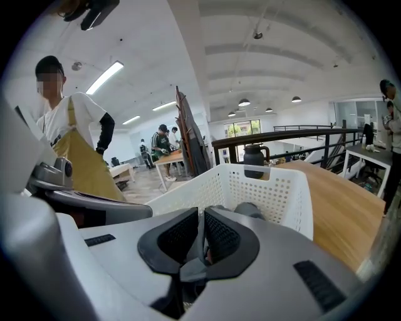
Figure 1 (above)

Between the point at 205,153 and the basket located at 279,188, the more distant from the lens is the point at 205,153.
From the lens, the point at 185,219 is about 7.9 centimetres away.
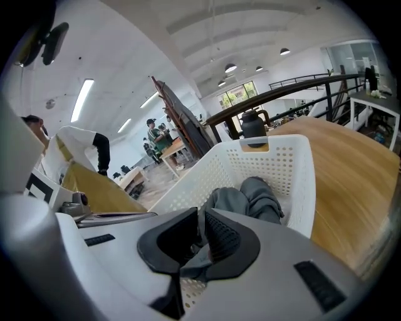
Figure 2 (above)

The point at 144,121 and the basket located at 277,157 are 573.6 centimetres apart.
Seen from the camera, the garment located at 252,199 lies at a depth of 18.9 centimetres.
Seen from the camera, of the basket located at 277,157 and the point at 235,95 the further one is the point at 235,95.
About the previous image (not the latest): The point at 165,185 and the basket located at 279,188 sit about 210.7 centimetres from each other.
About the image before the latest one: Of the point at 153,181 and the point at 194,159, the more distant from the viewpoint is the point at 153,181.
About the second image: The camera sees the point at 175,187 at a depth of 22.5 centimetres.
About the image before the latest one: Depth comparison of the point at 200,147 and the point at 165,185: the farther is the point at 165,185.
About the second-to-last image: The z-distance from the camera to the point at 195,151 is 108.7 centimetres.
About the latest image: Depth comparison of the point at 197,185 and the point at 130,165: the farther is the point at 130,165.
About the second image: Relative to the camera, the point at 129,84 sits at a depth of 241.6 centimetres.
